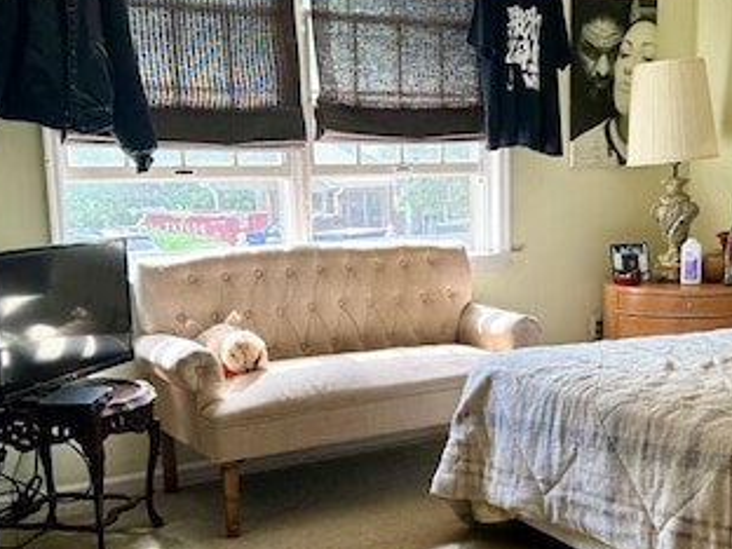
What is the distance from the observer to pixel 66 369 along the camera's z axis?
11.3ft

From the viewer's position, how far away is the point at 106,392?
3.32 m

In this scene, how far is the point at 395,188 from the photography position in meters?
4.59

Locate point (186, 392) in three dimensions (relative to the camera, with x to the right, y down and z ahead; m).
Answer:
(-0.61, 0.41, 3.53)

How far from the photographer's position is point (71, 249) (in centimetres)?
349

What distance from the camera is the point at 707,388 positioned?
2.67 meters

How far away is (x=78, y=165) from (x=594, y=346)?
2.00 m

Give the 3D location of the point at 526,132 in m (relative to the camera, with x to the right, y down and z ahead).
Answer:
(0.73, -0.64, 4.63)

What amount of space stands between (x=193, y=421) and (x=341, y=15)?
5.92ft

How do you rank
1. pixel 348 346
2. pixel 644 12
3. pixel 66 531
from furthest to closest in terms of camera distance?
pixel 644 12, pixel 348 346, pixel 66 531

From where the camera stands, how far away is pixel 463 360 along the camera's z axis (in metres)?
3.88

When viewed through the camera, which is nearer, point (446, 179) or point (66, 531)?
point (66, 531)

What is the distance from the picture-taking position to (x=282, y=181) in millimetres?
4293

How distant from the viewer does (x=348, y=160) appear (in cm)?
443

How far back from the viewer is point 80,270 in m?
3.51

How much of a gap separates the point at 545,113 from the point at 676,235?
0.85 m

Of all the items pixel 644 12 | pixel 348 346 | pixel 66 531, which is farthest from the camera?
pixel 644 12

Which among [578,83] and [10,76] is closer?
[10,76]

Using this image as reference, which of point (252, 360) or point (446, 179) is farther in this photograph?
point (446, 179)

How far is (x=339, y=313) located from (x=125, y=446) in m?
0.98

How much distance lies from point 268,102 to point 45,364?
1402mm

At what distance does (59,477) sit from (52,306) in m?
0.80

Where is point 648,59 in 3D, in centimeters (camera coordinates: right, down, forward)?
(139, -105, 500)
